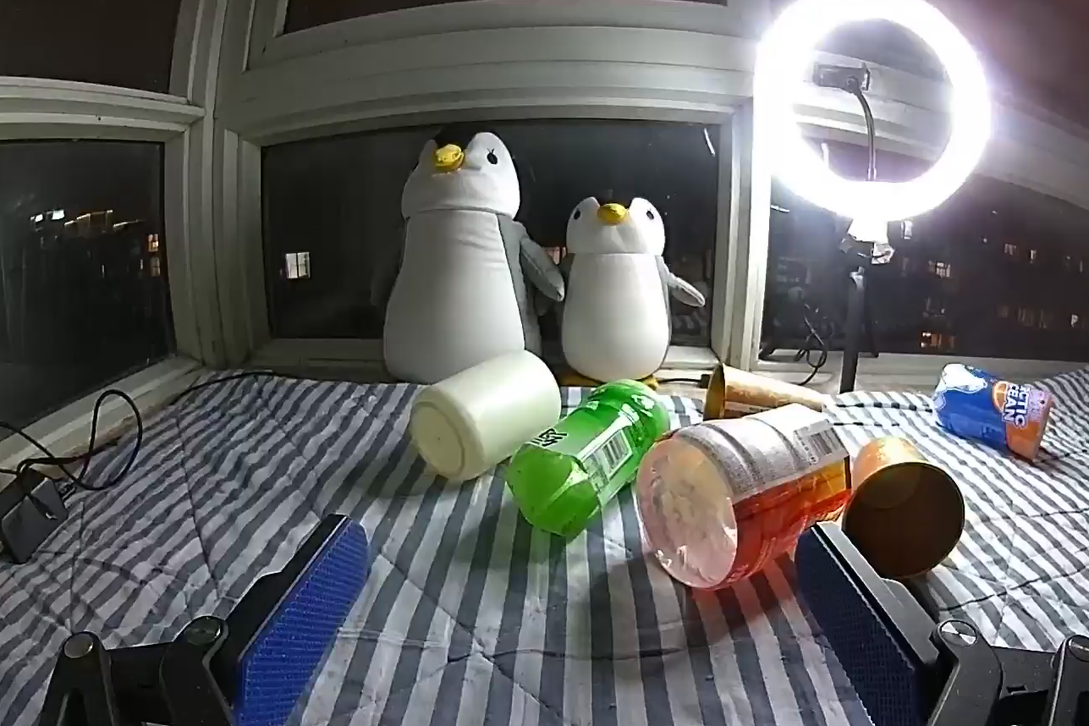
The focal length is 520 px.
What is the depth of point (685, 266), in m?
0.654
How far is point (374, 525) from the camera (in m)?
0.297
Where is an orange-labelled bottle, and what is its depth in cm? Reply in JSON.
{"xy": [741, 505], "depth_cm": 21.8}
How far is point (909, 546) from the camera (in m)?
0.252
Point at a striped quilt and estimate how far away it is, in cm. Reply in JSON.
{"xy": [547, 679], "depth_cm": 19.4}
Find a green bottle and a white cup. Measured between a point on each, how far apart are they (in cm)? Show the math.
Green bottle: at (589, 459), depth ≈ 28.7 cm
White cup: at (487, 414), depth ≈ 34.7 cm
Offset in the image plane ≈ 7.0 cm
Depth offset = 34.7 - 28.7 = 6.0 cm
Straight-line distance = sqrt(offset in the image plane^2 + depth offset^2) = sqrt(7.0^2 + 6.0^2) = 9.2 cm
